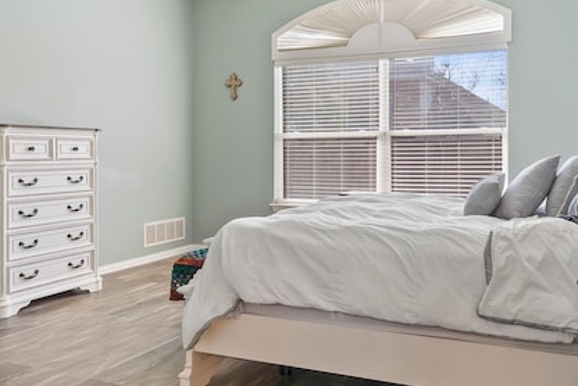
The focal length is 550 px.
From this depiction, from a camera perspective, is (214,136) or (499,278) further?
(214,136)

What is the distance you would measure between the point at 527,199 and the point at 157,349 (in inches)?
81.5

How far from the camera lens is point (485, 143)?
4586 millimetres

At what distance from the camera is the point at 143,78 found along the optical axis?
17.4 ft

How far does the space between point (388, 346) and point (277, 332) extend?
1.59 feet

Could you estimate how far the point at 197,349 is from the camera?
2.49 metres

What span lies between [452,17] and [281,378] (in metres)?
3.45

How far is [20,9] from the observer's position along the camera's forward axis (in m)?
4.16

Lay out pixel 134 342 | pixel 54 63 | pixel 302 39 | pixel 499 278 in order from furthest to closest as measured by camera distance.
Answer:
pixel 302 39
pixel 54 63
pixel 134 342
pixel 499 278

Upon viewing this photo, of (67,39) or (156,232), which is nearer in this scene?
(67,39)

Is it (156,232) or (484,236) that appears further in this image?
(156,232)

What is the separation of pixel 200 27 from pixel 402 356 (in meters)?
4.61

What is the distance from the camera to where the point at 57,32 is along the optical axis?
445cm

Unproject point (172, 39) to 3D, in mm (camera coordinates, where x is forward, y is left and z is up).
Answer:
(5634, 1179, 1575)

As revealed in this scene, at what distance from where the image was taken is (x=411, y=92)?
4.89 metres

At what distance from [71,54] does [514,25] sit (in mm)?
3665

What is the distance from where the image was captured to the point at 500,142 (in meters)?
4.52

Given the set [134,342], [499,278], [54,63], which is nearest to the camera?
[499,278]

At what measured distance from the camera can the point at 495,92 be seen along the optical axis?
4.51 meters

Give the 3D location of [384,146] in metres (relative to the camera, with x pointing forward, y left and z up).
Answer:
(5.05, -0.89, 0.44)

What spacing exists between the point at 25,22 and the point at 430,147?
134 inches

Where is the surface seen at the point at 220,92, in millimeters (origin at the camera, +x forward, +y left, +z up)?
(5772, 715, 1062)

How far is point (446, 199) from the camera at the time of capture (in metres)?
3.43
